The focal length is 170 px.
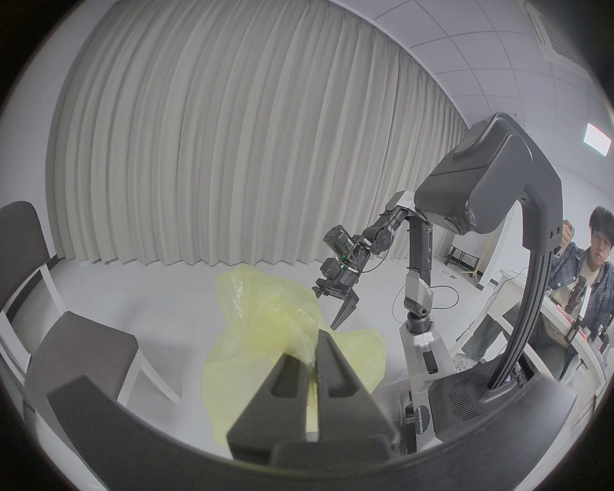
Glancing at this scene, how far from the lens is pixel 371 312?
3.894 ft

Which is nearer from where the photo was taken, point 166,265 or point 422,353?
point 422,353

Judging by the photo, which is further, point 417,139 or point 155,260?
point 417,139

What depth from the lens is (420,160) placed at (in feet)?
4.797

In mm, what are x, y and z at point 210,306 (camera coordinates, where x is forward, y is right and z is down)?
(945, -631, 393)

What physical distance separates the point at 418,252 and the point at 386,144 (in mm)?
1399

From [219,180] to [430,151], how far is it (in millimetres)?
2171

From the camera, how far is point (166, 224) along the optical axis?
3.498 ft

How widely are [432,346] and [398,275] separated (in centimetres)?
154.7

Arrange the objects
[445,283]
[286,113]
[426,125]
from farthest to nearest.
[445,283], [426,125], [286,113]

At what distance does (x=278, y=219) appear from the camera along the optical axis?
1.396 m

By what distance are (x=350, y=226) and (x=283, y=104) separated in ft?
4.135

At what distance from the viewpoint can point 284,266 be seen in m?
1.593

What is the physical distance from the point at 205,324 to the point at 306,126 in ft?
5.228

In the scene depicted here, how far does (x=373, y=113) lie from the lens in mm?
1174

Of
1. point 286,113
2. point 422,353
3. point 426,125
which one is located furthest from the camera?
point 426,125

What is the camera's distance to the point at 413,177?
1.539 m

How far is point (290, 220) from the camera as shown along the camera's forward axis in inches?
57.65

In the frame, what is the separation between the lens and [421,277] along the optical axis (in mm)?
438

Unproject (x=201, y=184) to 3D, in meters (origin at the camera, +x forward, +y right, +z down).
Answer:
(1.114, -0.828, -0.483)

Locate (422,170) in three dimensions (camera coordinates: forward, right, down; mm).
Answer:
(1515, 1298, -854)

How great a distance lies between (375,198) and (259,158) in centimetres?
116.6

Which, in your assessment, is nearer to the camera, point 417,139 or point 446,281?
point 417,139
